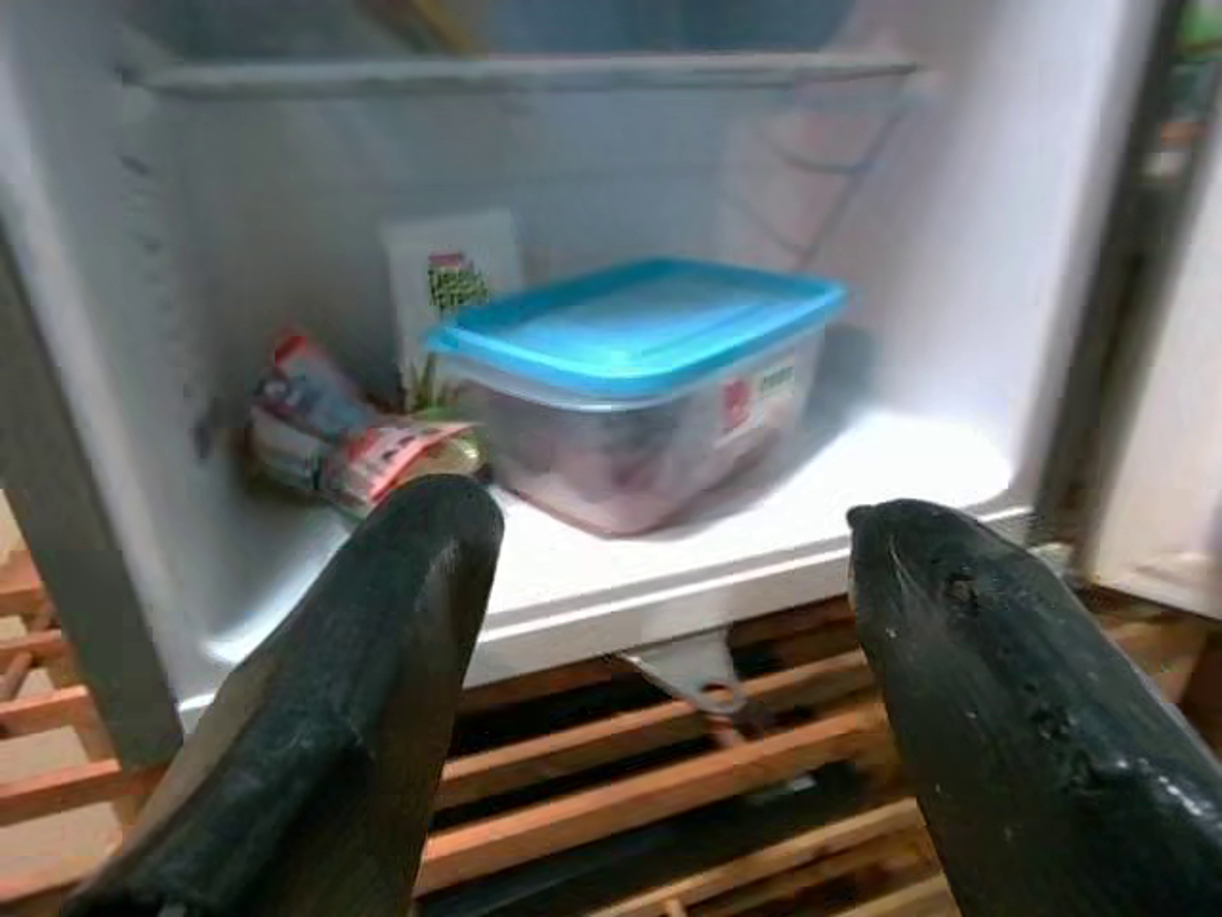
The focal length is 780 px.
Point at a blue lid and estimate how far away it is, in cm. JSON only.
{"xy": [638, 329], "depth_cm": 32.4}
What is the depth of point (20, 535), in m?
0.22
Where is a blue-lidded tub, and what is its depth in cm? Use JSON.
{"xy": [621, 386], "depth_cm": 27.6}
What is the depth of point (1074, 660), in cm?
6.2
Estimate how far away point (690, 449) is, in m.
0.32
